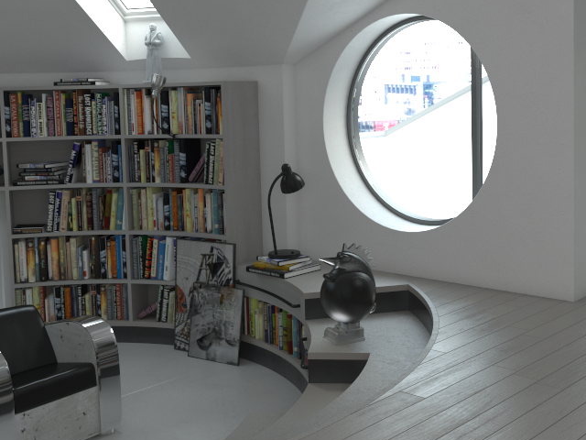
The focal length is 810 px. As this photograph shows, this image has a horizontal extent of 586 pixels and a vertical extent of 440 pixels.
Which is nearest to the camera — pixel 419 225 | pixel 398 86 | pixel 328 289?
pixel 328 289

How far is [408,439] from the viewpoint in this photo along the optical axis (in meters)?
2.93

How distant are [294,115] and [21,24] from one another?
2.15 metres

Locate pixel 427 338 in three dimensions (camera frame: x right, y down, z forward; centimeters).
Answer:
(77, 68, 469)

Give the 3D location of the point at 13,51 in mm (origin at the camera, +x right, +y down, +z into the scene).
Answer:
(-2180, -1316, 6437)

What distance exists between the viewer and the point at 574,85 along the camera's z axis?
451cm

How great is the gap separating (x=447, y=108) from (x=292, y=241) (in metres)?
19.6

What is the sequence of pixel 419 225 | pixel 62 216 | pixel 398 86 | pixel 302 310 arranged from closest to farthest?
pixel 302 310 < pixel 419 225 < pixel 62 216 < pixel 398 86

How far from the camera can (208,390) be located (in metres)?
5.54

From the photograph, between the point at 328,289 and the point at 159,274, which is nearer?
the point at 328,289

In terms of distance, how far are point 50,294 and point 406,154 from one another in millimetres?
19708

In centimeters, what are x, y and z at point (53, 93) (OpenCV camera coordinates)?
(-187, -100, 646)

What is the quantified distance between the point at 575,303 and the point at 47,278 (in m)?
4.12

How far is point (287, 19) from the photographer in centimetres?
530

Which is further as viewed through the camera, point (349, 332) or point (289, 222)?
point (289, 222)

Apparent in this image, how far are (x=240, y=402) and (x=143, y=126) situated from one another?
2363 mm

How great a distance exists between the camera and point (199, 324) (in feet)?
20.4

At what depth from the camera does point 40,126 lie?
648cm

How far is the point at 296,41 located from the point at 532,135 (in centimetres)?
181

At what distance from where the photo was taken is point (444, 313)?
4.56 m

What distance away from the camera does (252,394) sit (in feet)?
17.8

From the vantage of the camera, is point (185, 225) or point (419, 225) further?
point (185, 225)

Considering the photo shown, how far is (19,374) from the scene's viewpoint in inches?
190
